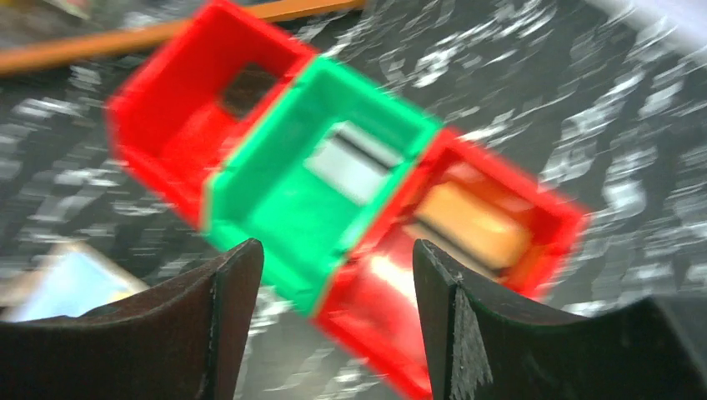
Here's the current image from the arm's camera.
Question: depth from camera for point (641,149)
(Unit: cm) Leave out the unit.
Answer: 32.8

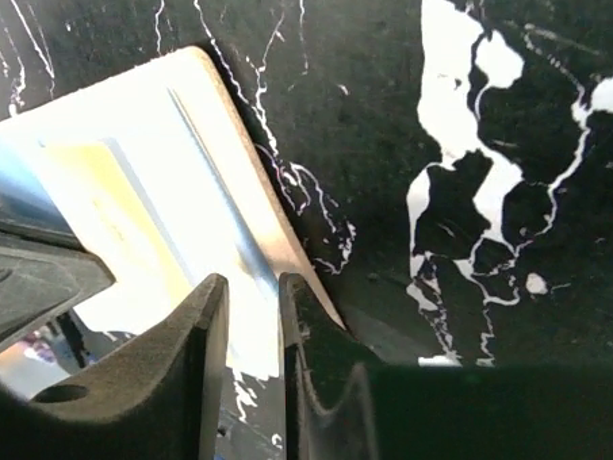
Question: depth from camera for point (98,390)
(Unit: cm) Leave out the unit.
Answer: 7.3

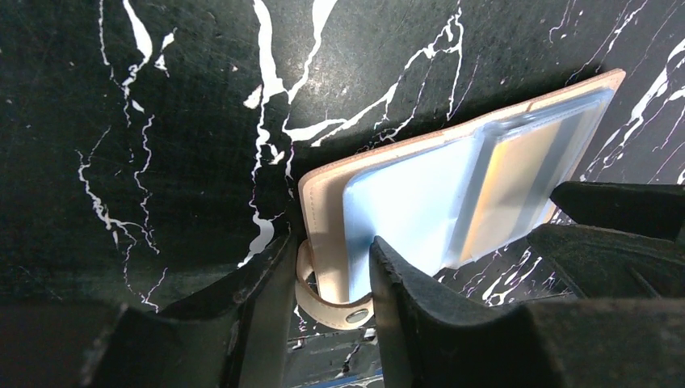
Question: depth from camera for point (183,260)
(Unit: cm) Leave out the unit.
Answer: 13.4

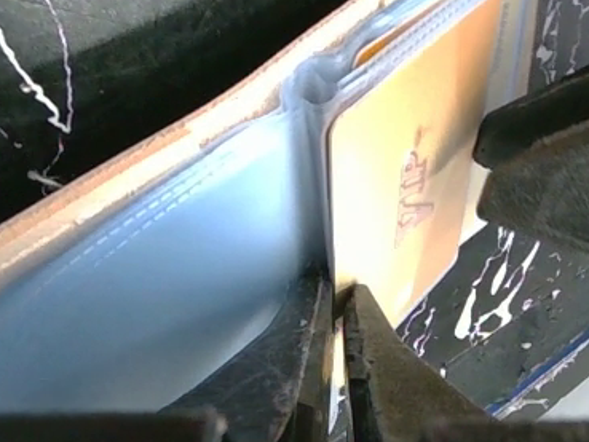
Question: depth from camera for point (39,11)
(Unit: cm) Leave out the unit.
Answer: 9.6

